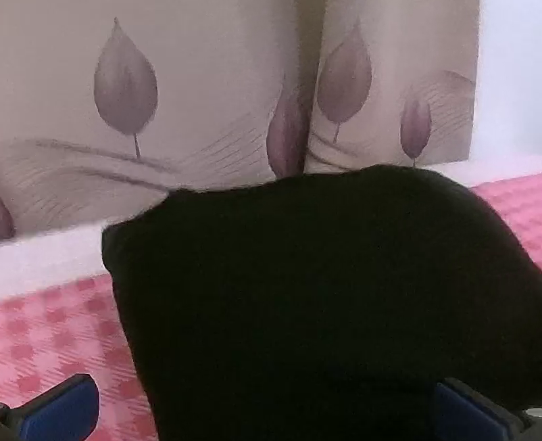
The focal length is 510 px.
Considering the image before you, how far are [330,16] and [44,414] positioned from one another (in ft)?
1.218

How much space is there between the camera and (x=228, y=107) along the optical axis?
16.48 inches

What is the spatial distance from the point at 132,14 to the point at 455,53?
0.346 meters

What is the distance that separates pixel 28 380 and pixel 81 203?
18.8cm

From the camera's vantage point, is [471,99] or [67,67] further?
[471,99]

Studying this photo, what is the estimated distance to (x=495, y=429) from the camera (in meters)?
0.095

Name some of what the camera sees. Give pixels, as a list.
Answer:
- small black garment (328,322)

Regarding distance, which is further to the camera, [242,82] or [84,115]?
[242,82]

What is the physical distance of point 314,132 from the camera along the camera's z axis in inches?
17.64

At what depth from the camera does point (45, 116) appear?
1.134ft

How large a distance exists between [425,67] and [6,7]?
39.9 centimetres

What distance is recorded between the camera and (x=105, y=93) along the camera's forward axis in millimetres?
363

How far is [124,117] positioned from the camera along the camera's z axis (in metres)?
0.378

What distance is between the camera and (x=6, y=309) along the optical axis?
280 mm

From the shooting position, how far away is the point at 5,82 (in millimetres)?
320

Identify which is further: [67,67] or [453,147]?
[453,147]

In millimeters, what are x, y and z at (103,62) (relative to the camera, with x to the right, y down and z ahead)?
(-125, -121, 353)

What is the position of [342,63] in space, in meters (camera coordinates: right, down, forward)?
(0.060, -0.132, 0.408)
